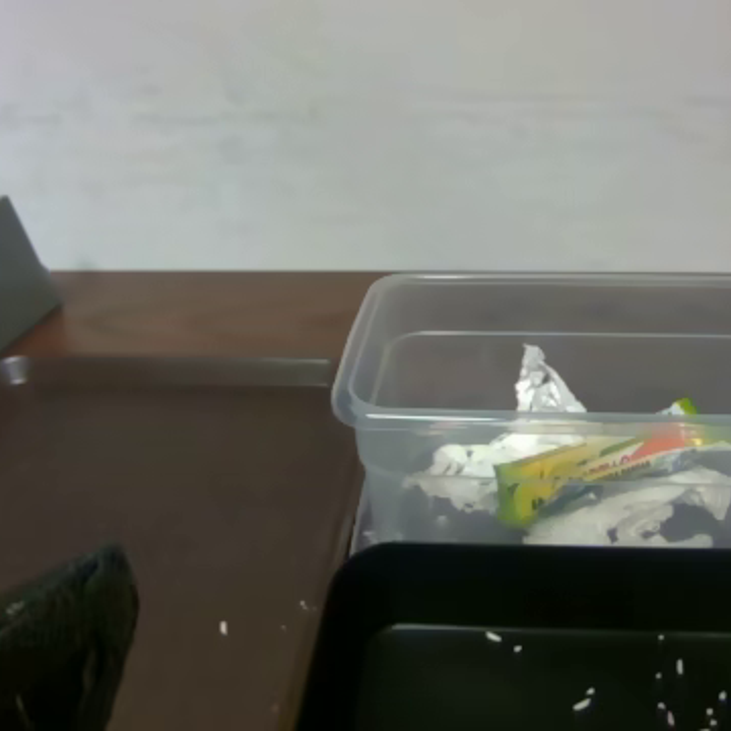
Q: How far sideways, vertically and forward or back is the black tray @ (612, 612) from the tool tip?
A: Right: 6.6cm, down: 13.8cm, forward: 13.6cm
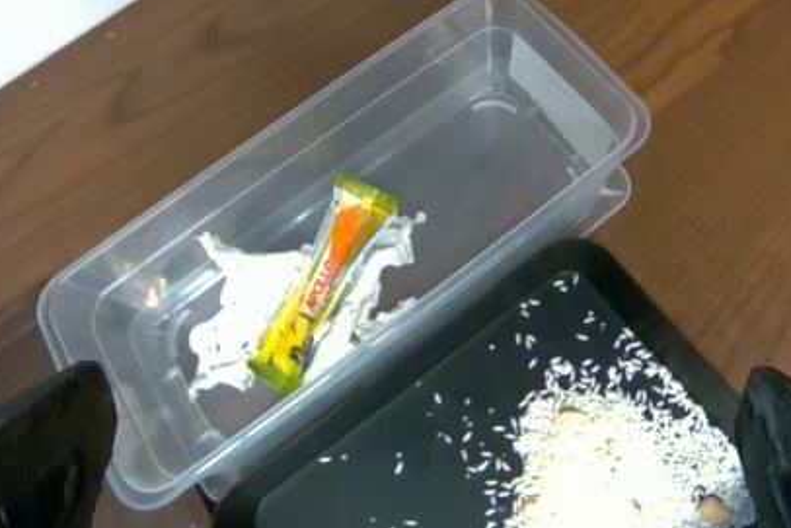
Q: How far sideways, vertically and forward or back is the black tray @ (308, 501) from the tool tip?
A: Left: 6.5cm, down: 24.7cm, forward: 18.8cm
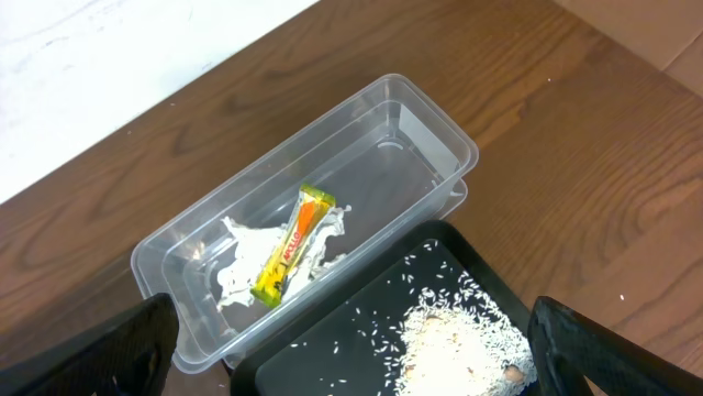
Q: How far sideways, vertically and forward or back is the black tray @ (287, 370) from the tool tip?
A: Left: 6.5cm, down: 24.4cm, forward: 18.8cm
